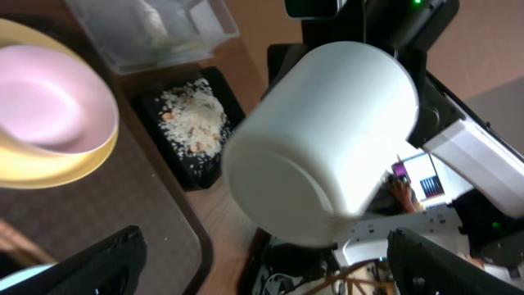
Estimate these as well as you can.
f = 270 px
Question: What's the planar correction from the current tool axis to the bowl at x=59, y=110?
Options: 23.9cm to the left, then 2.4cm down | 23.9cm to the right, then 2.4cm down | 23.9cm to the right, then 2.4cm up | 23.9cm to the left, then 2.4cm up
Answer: 23.9cm to the left, then 2.4cm down

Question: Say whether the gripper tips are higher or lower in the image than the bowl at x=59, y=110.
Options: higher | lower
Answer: lower

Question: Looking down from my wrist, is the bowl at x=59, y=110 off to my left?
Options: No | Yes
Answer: Yes

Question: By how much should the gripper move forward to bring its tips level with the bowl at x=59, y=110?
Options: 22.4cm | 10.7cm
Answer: 22.4cm

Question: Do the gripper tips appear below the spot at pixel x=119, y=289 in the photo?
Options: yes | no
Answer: no

